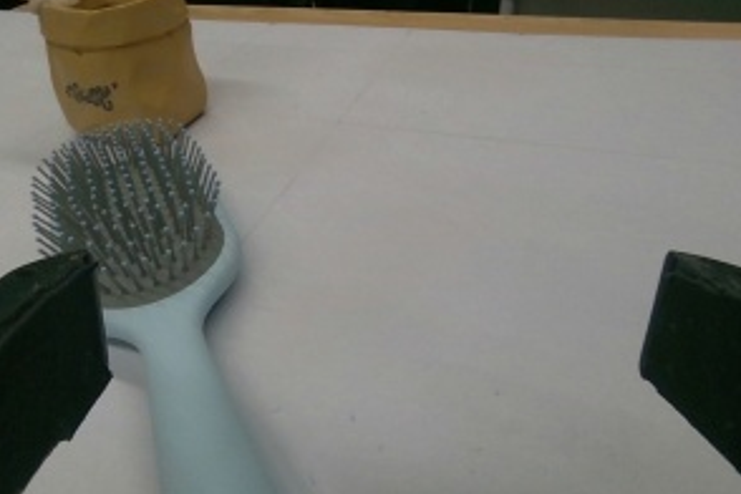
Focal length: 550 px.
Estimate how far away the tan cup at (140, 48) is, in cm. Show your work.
Real size ≈ 7.6 cm
Opposite edges: (51, 67), (189, 38)
Size in the image = sqrt((189 - 51)^2 + (67 - 38)^2) = 141 px
Depth = focal length * real size / size in the image = 550 * 7.6 / 141 = 29.6 cm
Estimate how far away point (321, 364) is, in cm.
18.4
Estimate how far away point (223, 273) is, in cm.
19.7
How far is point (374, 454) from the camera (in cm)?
15.8
